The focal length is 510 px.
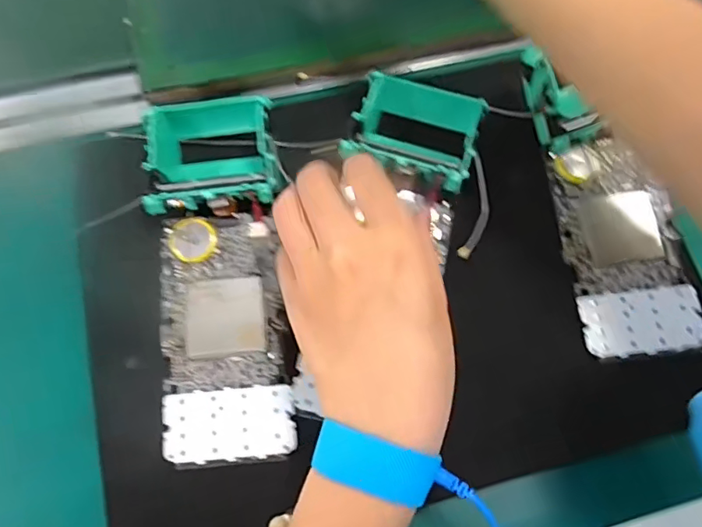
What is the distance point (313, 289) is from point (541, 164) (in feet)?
0.58

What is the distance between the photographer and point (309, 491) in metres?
0.22

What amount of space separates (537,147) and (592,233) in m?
0.06

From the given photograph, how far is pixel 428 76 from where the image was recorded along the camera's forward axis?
1.126 ft

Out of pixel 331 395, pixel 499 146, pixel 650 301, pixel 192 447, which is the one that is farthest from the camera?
pixel 499 146

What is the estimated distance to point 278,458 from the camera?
259mm

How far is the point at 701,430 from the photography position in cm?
20.4

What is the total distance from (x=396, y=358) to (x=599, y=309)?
0.15 metres

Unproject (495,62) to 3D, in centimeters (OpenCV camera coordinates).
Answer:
(9.1, -12.6, 32.2)

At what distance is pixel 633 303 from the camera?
28.8 centimetres

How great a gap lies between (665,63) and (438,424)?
0.572 feet

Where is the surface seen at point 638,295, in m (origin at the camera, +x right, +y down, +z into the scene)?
(0.163, 0.018, 0.289)

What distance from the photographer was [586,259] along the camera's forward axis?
0.29 m

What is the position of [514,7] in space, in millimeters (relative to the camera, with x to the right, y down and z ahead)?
(77, -121, 241)

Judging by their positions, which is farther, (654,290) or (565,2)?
(654,290)

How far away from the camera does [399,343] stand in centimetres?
20.7

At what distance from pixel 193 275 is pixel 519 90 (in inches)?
9.06

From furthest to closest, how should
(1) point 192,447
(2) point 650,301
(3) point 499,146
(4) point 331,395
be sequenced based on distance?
1. (3) point 499,146
2. (2) point 650,301
3. (1) point 192,447
4. (4) point 331,395

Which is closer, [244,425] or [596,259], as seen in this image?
[244,425]

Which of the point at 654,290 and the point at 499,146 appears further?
the point at 499,146

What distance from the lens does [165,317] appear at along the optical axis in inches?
10.74

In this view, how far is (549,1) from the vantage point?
0.23m

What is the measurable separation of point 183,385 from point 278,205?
0.361 feet
